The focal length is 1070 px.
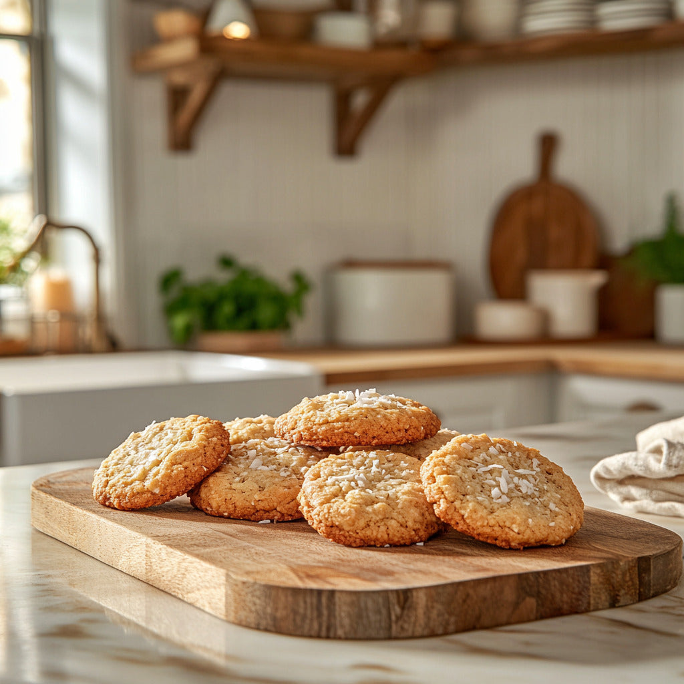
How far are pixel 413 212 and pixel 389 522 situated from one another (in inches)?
112

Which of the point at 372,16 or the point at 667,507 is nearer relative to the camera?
the point at 667,507

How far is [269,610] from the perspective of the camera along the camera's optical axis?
0.60 metres

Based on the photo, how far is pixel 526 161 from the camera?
3219 millimetres

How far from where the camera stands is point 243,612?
0.61 meters

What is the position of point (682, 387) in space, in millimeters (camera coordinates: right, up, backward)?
(748, -100, -2338)

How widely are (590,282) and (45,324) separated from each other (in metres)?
1.50

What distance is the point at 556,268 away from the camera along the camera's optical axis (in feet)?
10.4

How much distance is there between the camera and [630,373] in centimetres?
243

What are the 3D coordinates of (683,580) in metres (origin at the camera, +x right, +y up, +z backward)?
(0.23, -0.16, -0.72)

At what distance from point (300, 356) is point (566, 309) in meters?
0.83

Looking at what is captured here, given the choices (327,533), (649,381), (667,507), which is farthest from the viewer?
(649,381)

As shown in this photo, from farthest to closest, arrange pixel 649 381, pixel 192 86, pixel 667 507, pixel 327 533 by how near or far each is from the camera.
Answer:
pixel 192 86, pixel 649 381, pixel 667 507, pixel 327 533

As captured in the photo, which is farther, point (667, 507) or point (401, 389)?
point (401, 389)

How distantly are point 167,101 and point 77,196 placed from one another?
362mm

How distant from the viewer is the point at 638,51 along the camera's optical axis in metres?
2.93

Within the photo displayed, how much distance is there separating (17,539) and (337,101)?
257 centimetres

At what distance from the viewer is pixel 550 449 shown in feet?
4.12

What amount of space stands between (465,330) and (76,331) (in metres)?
1.25

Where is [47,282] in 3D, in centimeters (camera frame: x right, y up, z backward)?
(-77, 15, -279)

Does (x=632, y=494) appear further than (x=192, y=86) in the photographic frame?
No

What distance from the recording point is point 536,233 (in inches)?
125

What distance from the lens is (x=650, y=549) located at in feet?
2.27
